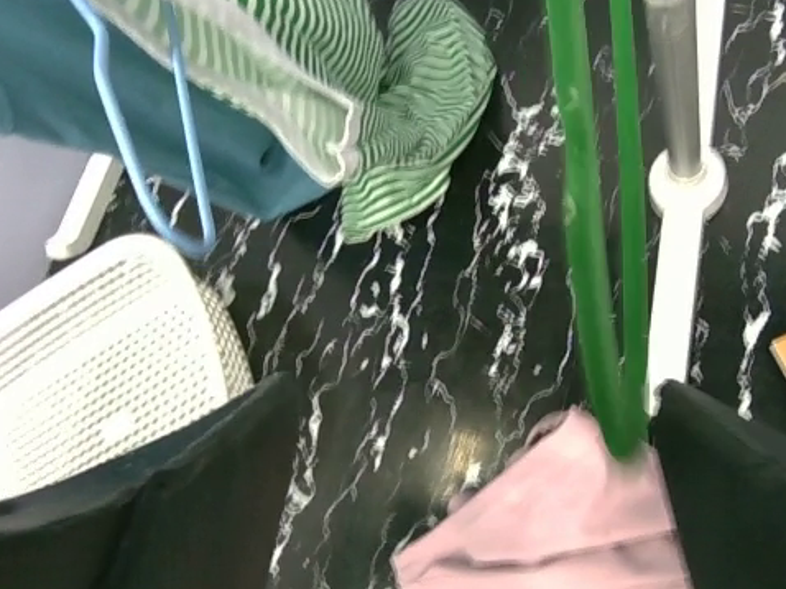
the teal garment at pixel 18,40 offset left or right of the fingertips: left by 10.5 inches
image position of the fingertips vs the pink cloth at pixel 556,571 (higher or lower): higher
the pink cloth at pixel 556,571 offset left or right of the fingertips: right by 2.1 inches
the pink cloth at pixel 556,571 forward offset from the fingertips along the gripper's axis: 2.5 inches
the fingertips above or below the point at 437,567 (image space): above
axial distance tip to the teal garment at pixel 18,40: 11.1 inches
